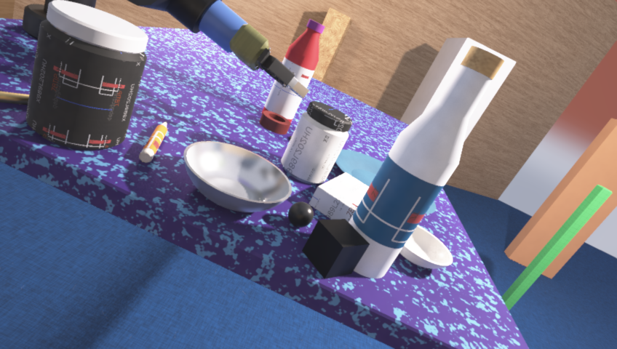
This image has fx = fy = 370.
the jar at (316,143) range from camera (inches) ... 18.9
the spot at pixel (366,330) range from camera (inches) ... 13.3
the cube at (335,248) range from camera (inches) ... 13.0
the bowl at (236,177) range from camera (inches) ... 16.6
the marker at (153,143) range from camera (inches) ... 15.5
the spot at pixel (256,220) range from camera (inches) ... 14.7
